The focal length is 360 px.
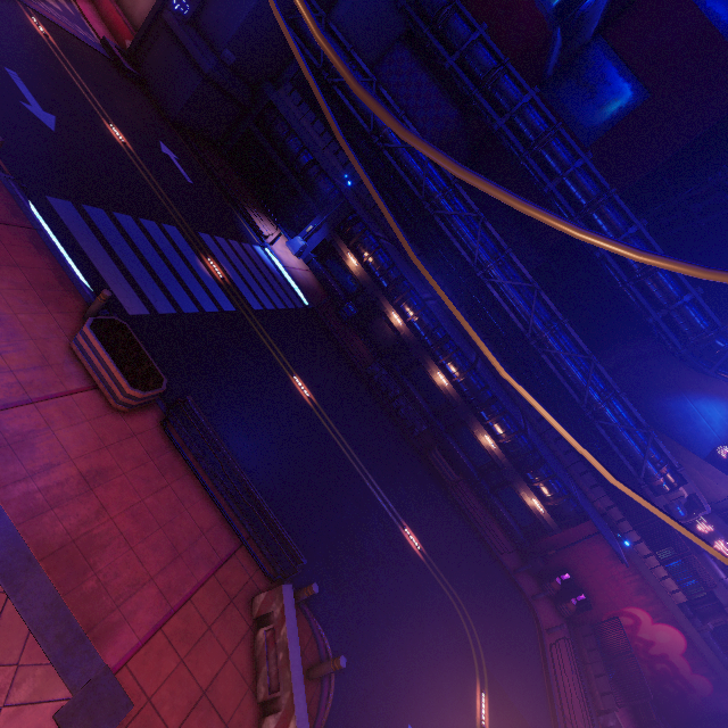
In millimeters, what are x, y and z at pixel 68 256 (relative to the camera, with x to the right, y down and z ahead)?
(-8356, -3043, 10305)

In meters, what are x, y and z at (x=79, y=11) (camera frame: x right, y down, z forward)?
(-17.06, -21.08, 21.80)

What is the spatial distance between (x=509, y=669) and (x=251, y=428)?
582 inches

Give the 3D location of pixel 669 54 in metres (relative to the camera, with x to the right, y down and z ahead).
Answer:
(22.59, -22.93, 26.92)

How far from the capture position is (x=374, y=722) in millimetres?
9070

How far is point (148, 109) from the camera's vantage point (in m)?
21.0

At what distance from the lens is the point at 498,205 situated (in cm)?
3136

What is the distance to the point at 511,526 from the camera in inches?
961

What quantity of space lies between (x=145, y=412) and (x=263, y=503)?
3.75 m

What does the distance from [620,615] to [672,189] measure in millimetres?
40597

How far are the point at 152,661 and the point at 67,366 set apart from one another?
246 inches

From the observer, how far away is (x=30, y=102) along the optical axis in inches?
517

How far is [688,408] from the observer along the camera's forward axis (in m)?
27.9

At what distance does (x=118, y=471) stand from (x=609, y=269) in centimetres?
2680

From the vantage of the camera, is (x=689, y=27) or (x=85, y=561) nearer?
(x=85, y=561)

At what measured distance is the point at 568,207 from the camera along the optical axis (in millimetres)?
22000

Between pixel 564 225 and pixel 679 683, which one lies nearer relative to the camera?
pixel 564 225

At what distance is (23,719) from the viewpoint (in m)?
4.91

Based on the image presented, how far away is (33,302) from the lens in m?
8.54

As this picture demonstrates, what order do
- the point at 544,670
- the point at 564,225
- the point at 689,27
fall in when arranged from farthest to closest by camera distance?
the point at 689,27
the point at 544,670
the point at 564,225

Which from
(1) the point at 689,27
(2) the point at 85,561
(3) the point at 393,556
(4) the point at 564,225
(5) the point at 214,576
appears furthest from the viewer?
(1) the point at 689,27

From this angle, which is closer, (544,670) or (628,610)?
(544,670)

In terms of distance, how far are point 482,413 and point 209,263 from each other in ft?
60.5
